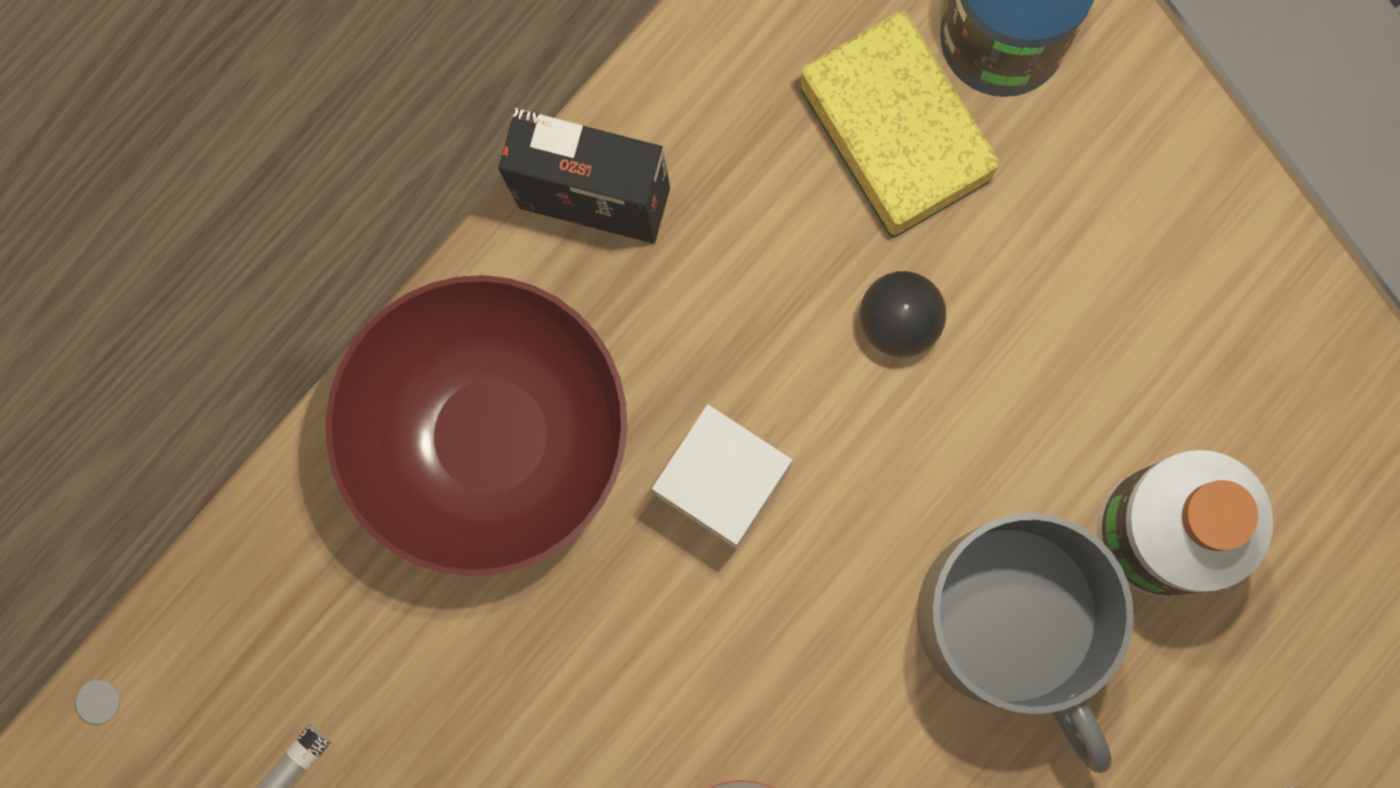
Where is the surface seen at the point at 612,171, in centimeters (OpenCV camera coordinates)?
(-4.1, -10.3, 90.4)

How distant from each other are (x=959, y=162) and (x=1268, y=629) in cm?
27.5

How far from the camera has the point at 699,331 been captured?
981 millimetres

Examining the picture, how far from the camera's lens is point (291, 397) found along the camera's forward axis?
1.842 m

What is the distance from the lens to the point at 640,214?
923mm

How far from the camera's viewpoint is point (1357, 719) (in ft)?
3.115

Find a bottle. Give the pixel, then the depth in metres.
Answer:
(1187,524), 0.841 metres

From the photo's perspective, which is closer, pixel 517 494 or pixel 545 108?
pixel 517 494

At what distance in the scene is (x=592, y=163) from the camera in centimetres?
90.5

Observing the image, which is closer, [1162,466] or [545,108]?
[1162,466]

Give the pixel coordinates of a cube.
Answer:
[722, 476]

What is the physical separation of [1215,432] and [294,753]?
1.575ft

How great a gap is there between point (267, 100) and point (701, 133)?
3.249ft

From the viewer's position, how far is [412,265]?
185.5 cm

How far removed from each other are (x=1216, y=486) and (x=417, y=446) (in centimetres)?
38.7

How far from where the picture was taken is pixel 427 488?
96.7 centimetres

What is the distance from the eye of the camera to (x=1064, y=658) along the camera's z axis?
0.952 m

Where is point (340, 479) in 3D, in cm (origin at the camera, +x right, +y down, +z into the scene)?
(-17.0, 4.0, 92.1)

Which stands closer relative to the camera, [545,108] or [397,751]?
[397,751]
